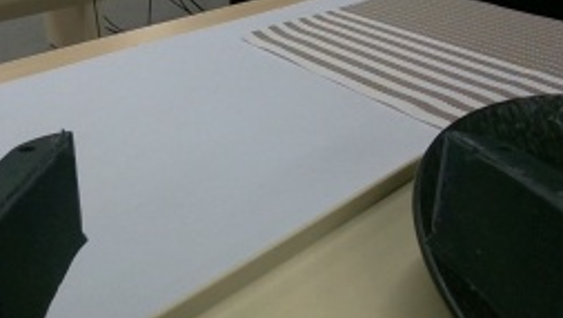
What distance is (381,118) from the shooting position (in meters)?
0.383

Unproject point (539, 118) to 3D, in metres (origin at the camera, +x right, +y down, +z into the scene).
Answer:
(0.135, -0.022, 0.273)

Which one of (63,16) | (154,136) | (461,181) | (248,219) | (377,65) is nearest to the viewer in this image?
(461,181)

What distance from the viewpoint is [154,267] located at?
0.240 m

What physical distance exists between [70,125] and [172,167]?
9.8 cm

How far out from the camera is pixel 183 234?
0.855 ft

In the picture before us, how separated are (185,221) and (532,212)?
21.2 cm

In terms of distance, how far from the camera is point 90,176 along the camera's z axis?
0.295 metres

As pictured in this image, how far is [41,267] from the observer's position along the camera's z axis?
7.9cm

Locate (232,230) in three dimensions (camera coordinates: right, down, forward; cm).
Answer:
(-2.8, 3.9, 26.7)

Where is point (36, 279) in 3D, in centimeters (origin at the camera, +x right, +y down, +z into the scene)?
(-4.1, 2.0, 7.8)

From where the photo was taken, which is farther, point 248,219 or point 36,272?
point 248,219

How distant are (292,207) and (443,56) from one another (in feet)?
0.953

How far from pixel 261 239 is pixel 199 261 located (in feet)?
0.120

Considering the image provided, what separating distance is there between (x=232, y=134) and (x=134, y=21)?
1.576 m

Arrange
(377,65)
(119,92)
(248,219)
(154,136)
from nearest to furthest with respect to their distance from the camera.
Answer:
(248,219), (154,136), (119,92), (377,65)

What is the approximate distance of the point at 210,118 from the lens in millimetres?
364

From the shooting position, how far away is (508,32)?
0.572 m

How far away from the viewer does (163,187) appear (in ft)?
0.955

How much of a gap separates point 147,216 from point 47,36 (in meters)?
1.524

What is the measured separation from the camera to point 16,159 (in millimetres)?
82

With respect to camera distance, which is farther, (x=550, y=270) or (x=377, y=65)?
(x=377, y=65)

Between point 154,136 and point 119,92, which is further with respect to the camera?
point 119,92
